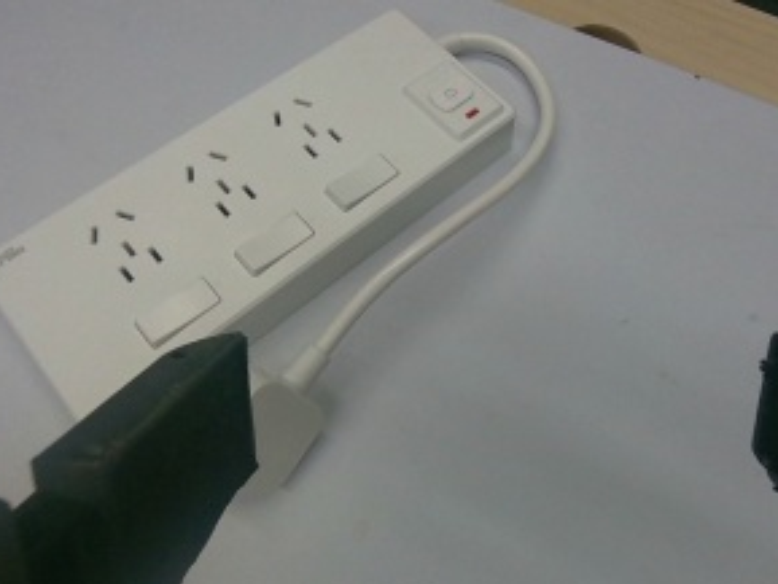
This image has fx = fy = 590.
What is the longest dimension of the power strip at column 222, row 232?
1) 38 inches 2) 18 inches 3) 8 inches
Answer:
3)
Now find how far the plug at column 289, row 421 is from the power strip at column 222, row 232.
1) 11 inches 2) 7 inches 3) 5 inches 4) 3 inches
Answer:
4)
